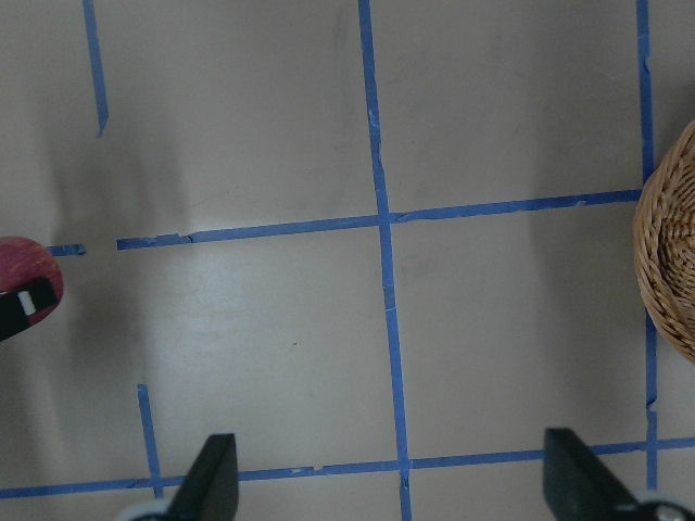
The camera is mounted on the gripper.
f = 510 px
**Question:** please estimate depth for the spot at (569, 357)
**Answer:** Approximately 473 millimeters

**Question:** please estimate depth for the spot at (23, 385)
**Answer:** Approximately 495 millimeters

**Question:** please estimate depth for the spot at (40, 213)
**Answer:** Approximately 471 millimeters

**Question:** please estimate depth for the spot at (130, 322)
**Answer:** Approximately 482 millimeters

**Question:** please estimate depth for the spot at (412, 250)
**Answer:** Approximately 464 millimeters

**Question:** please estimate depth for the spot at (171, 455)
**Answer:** Approximately 499 millimeters

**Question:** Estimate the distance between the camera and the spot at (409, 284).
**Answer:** Approximately 468 millimeters

